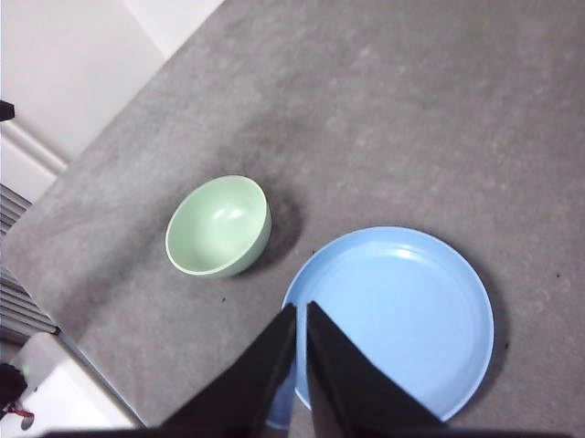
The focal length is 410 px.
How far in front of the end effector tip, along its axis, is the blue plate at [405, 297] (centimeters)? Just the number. 24.9
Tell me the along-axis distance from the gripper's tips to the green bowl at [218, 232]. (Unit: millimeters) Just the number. 397
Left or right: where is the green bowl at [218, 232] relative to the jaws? left
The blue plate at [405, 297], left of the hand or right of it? right
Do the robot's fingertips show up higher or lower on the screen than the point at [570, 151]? lower
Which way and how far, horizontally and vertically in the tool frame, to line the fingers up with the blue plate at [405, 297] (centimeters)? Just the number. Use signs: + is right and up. [10.4, -15.0]
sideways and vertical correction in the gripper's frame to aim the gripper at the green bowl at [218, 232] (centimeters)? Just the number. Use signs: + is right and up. [-10.8, -14.3]
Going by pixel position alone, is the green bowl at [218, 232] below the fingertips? no
